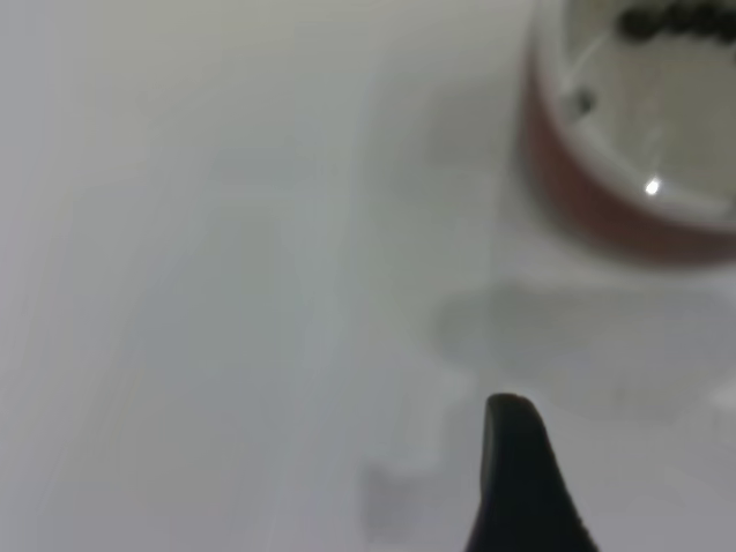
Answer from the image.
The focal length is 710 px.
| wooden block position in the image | No wooden block visible |
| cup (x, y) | (600, 213) |
